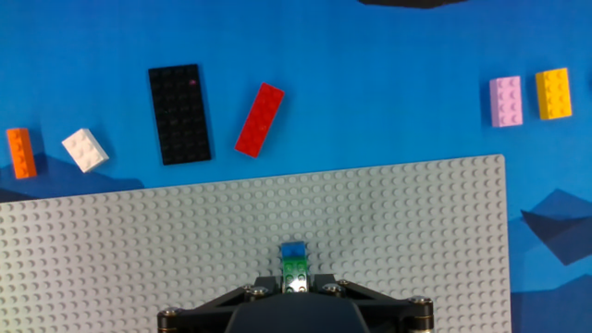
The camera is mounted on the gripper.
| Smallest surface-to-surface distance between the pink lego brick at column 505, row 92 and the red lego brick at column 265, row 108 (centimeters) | 13.9 |
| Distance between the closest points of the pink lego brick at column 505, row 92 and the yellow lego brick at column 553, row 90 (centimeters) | 1.3 |
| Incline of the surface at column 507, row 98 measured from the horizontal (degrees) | 2 |
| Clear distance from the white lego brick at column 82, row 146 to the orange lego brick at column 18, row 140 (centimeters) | 2.3 |
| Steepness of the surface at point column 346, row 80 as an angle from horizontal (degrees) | 0 |
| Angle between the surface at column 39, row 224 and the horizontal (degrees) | 2 |
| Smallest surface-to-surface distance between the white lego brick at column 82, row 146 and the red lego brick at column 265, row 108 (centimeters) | 8.3 |
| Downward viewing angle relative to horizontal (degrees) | 85 |
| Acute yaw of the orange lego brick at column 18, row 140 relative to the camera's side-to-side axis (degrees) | 82 |
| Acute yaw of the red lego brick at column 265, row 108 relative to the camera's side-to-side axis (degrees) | 66 |
